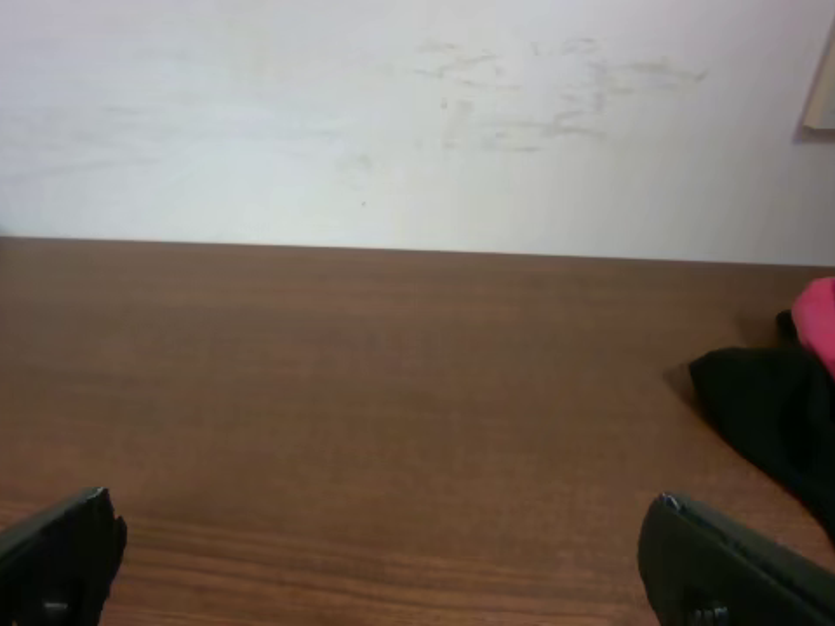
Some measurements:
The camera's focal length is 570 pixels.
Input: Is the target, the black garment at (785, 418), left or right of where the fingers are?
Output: Right
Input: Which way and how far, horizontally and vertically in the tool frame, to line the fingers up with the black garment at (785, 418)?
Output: Right 9.8 inches; down 5.2 inches
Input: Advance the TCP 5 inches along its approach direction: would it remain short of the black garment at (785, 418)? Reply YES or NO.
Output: YES
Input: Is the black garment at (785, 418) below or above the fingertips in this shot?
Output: Above
